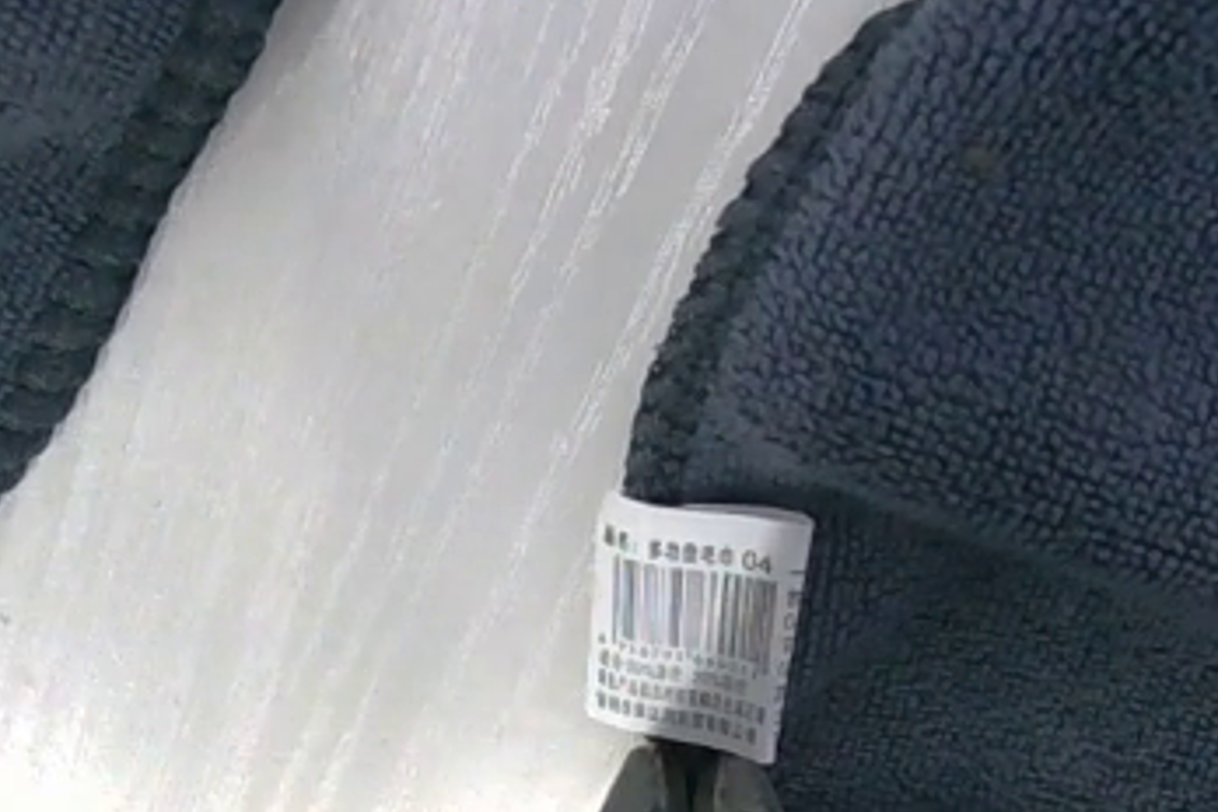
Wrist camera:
the white label depth value ... 5.3 inches
the white label real width ... 0.7 inches
